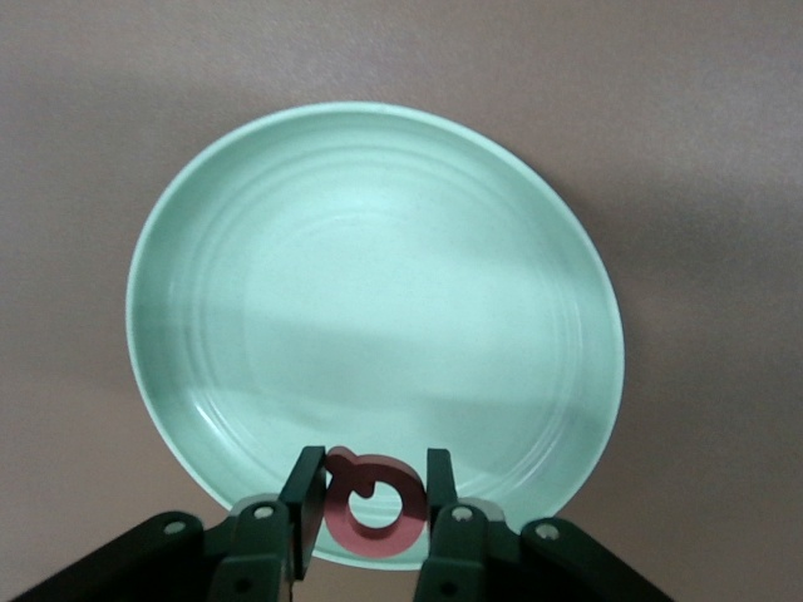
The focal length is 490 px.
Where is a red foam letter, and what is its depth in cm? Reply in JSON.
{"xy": [373, 513], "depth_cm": 23.3}
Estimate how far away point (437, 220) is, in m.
0.192
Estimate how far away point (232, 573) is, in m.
0.088
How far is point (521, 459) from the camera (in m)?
0.212
